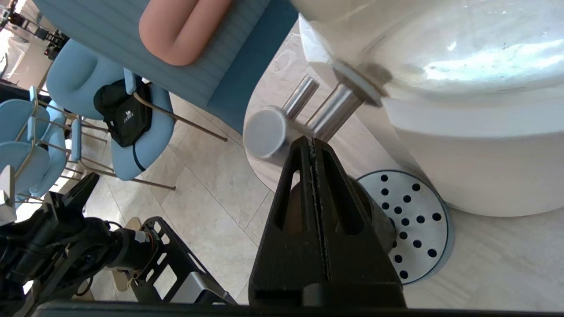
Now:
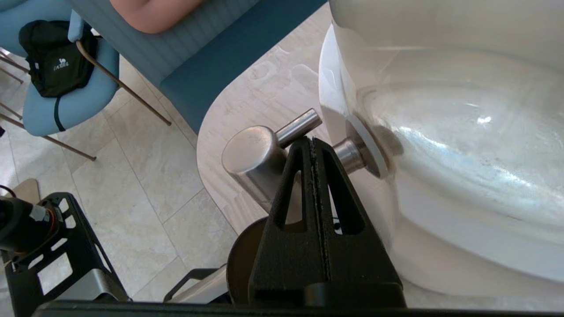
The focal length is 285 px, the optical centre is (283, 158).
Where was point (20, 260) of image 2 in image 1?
[138, 276]
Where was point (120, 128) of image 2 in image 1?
[187, 156]
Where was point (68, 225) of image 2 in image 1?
[164, 242]
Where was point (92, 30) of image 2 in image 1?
[143, 79]
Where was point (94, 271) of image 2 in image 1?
[192, 273]
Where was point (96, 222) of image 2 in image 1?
[190, 241]
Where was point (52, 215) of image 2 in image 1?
[150, 236]
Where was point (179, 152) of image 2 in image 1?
[241, 162]
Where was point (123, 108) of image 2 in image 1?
[185, 138]
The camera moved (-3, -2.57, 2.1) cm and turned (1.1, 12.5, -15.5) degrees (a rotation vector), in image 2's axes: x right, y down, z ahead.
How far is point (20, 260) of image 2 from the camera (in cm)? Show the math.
Same point in image 1: (138, 276)
Lens distortion: small
Corrected for the turn = (138, 276) rotated by (-1.1, -12.5, 15.5) degrees = (13, 243)
Parallax in y = 243 − 260 = -17 px
Pixels from centre = 243 − 158 = 85 px
Depth = (focal length × move down − pixels from centre × move ahead) / parallax = (285 × (-2.57) − 85 × 2.1) / (-17) = (-732.45 − 178.5) / (-17) = -910.95 / (-17) = 53.6 cm
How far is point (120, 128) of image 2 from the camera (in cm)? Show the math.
Same point in image 1: (187, 156)
Lens distortion: small
Corrected for the turn = (187, 156) rotated by (-1.1, -12.5, 15.5) degrees = (116, 124)
Parallax in x = 116 − 120 = -4 px, too small to triangulate
Estimated depth ≈ 173.9 cm
